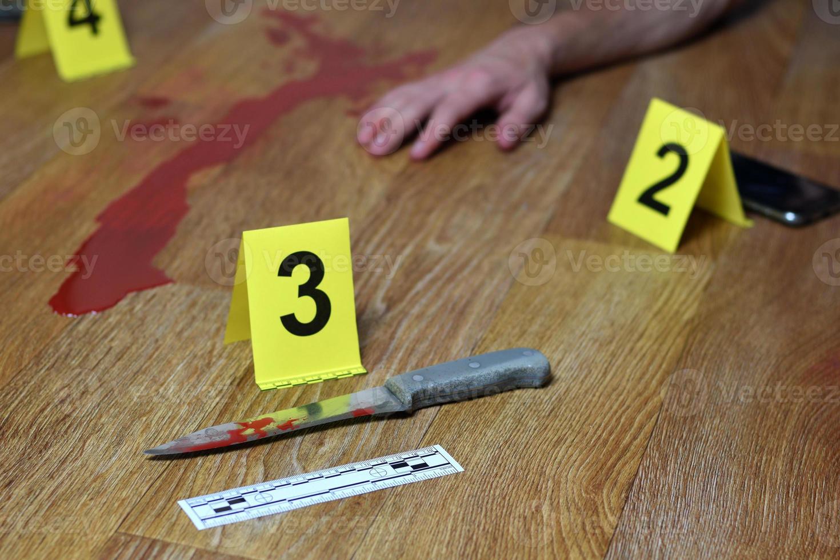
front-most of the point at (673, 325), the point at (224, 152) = The point at (673, 325)
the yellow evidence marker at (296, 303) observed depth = 30.3 inches
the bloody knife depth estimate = 29.9 inches
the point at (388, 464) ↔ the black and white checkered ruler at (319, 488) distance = 1.7 inches
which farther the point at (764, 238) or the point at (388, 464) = The point at (764, 238)
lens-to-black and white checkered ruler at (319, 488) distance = 28.1 inches
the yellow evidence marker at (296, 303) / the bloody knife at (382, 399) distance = 2.9 inches
